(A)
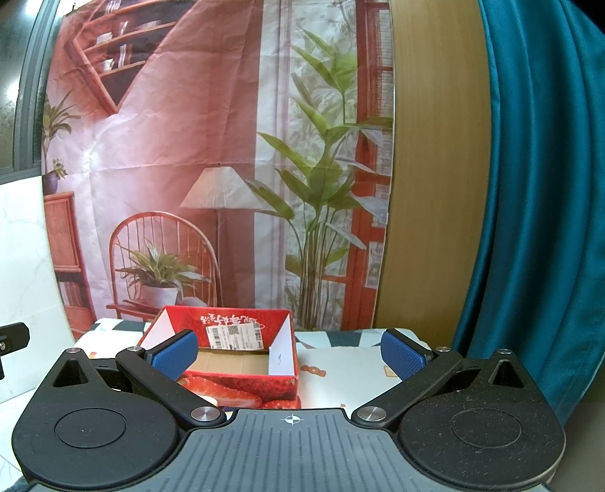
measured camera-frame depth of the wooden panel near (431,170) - 71.2 cm
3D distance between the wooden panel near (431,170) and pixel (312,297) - 55.2 cm
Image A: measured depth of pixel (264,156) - 76.6 cm
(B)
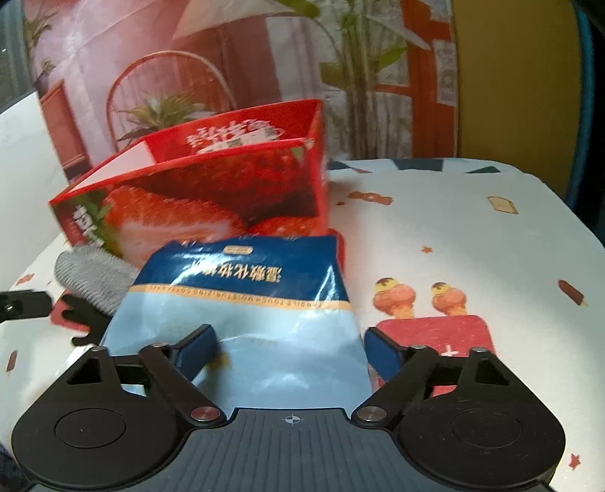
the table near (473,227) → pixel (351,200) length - 16.7 cm
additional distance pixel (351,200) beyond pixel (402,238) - 8.2 cm
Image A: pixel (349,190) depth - 80.5 cm
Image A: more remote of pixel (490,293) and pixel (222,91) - Pixel (222,91)
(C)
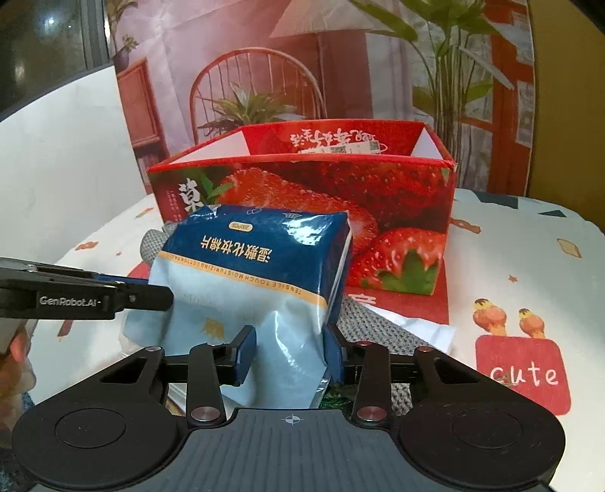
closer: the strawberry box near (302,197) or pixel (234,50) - The strawberry box near (302,197)
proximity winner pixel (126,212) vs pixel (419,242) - Pixel (419,242)
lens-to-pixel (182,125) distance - 79.3 cm
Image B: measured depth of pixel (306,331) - 13.9 cm
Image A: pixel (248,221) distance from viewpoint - 84.4 cm
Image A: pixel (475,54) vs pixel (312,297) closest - Pixel (475,54)
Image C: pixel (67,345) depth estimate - 24.4 cm
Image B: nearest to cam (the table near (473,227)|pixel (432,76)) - The table near (473,227)
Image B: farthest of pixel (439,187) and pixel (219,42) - Pixel (219,42)
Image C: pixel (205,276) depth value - 17.4 cm
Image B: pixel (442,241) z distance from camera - 27.6 cm
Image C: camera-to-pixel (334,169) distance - 21.4 cm
